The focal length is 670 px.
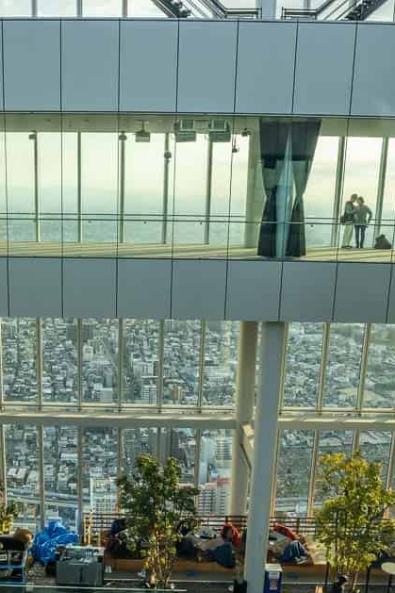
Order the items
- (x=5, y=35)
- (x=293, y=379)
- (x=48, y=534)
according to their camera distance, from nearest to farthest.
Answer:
1. (x=5, y=35)
2. (x=48, y=534)
3. (x=293, y=379)

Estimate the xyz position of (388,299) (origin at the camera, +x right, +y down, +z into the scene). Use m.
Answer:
(3.89, 0.14, 14.39)

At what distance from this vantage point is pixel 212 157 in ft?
45.9

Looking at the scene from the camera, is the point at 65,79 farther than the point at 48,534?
No

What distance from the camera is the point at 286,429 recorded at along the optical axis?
1931 cm

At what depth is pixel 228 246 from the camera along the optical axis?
46.3 ft

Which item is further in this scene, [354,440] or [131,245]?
[354,440]

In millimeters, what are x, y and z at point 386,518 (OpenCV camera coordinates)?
(4207, 5040, 15127)

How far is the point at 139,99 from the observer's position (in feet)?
43.1

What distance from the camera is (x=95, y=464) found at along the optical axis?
1915 centimetres

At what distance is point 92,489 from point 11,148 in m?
10.4

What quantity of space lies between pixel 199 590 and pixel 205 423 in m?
4.68

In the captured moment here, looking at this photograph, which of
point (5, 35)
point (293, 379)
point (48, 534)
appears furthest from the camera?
point (293, 379)

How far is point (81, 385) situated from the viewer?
18.9 meters

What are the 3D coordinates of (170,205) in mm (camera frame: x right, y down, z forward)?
(-630, -1842, 14261)

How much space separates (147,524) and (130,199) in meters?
7.23

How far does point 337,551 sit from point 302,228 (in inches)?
277

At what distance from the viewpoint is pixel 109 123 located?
14.0 meters

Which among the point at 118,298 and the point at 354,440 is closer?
the point at 118,298

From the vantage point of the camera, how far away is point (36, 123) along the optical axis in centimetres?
1378

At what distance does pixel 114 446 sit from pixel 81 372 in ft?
7.84

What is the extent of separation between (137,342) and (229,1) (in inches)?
358

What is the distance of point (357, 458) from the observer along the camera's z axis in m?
14.9
